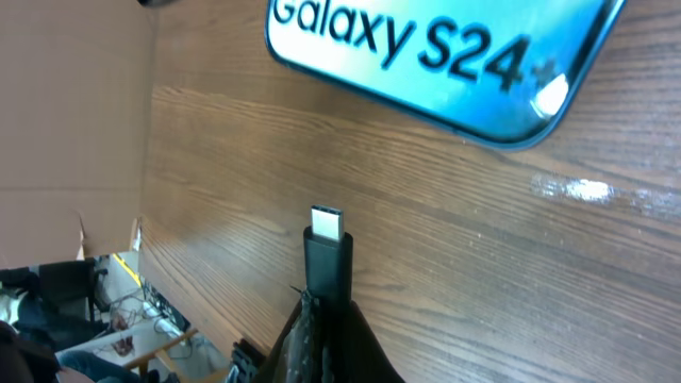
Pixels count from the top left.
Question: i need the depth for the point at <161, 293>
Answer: approximately 72.6 cm

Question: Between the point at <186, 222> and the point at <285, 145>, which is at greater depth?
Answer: the point at <186, 222>

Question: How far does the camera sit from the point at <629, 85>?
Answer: approximately 24.8 cm

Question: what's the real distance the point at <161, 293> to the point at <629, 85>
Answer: approximately 81.0 cm

